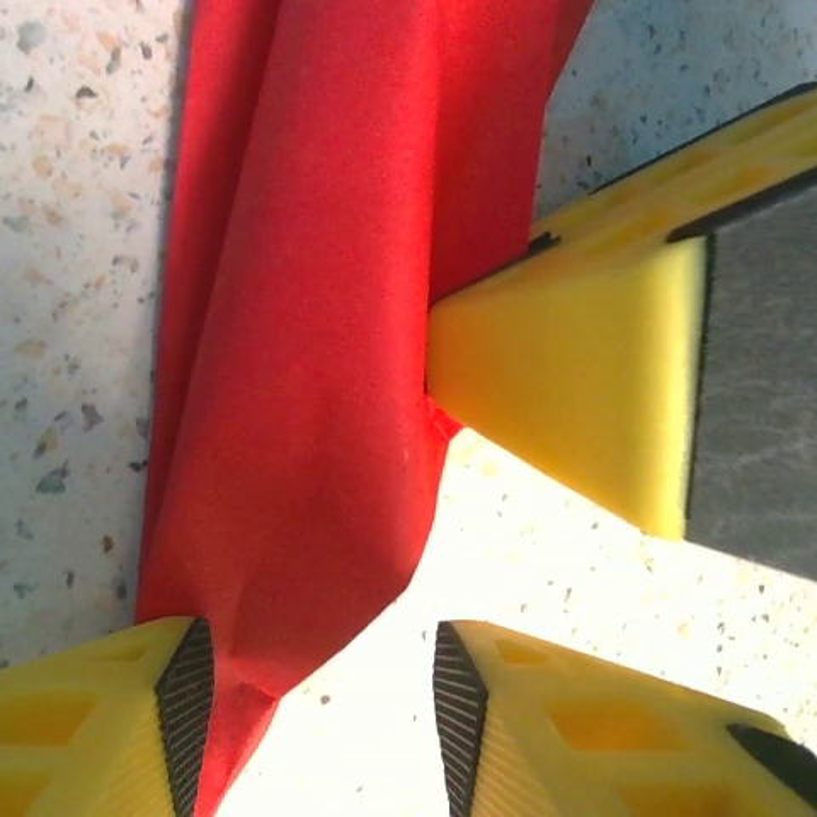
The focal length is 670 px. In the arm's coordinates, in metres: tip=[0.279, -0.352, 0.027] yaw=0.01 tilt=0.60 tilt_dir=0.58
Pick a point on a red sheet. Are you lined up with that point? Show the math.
Red sheet: pixel (359, 135)
Spot straight below the gripper: (322, 651)
Gap right in the picture ≈ 0.003 m
Gap up in the picture ≈ 0.068 m
Picture right, in the arm's axes = (cos(yaw), sin(yaw)) = (cos(0.01), sin(0.01)) = (1.000, 0.010)
Picture up, in the arm's axes = (-sin(yaw), cos(yaw)) = (-0.010, 1.000)
Move = gap right * picture right + gap up * picture up = 0.003 * (1.000, 0.010) + 0.068 * (-0.010, 1.000) = (0.002, 0.068) m
Target = tip + move = (0.279, -0.352) + (0.002, 0.068) = (0.281, -0.284) m
Distance to move = sqrt(0.002^2 + 0.068^2) = 0.068 m
Lined up (within 0.02 m)? 0.068 >= 0.02, so no
